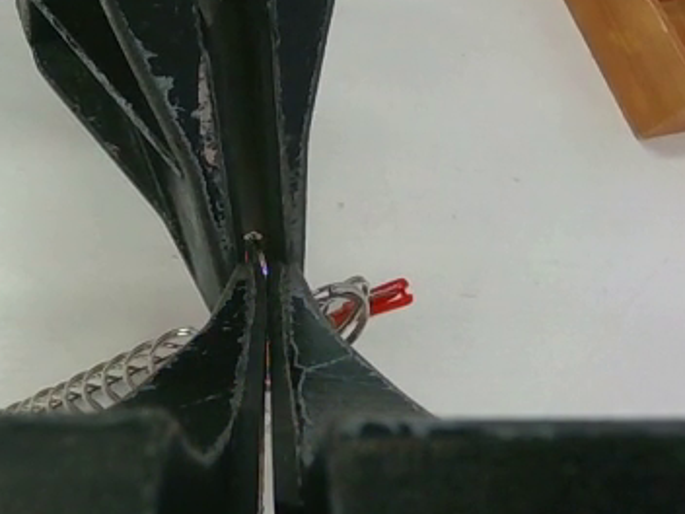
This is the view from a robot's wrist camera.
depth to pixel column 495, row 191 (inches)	14.9
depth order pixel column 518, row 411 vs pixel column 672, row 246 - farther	pixel column 672, row 246
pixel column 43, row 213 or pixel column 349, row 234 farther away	pixel column 349, row 234
